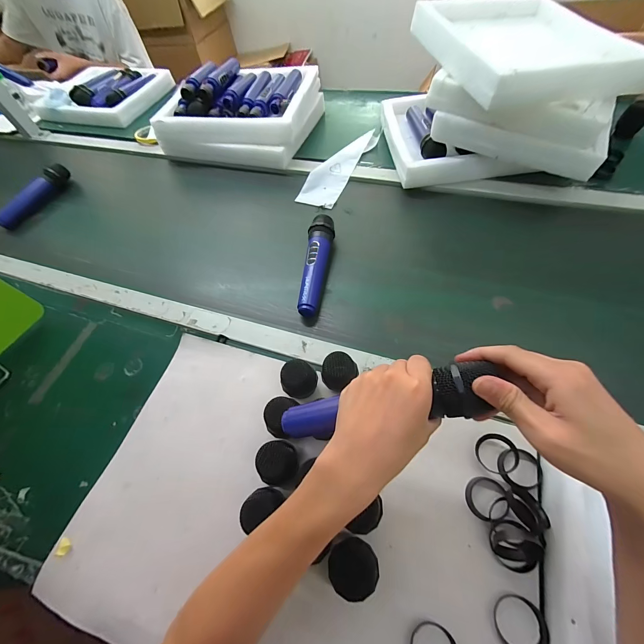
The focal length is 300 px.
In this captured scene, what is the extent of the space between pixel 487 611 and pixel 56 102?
1530mm

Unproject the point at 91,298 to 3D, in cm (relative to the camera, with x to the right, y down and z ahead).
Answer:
(-42.3, -4.3, 54.9)

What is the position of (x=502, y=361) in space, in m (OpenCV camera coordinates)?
(0.150, 0.032, 0.248)

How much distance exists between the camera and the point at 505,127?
0.522 meters

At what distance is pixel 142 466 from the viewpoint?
1.304ft

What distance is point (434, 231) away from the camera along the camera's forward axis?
1.990 ft

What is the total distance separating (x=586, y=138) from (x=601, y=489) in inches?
22.07

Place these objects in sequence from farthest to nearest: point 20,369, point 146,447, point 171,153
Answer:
point 171,153
point 20,369
point 146,447

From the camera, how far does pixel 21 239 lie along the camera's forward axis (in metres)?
0.706

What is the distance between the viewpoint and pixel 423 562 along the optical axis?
32.2 centimetres

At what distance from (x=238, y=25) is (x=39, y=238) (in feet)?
7.322

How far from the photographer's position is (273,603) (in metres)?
0.243

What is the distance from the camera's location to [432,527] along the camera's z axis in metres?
0.335

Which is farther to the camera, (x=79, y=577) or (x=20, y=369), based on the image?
(x=20, y=369)

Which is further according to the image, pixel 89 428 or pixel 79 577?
pixel 89 428

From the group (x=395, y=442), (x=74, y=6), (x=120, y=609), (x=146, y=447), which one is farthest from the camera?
(x=74, y=6)

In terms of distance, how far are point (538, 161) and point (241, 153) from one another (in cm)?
62.8

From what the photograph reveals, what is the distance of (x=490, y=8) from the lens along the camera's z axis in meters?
0.649

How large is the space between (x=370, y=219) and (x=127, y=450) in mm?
579

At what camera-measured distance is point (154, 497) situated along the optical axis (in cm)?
37.8

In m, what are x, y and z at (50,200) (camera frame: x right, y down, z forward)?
(-0.686, -0.307, 0.754)

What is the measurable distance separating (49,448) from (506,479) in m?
0.602

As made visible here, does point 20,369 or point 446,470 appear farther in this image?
point 20,369
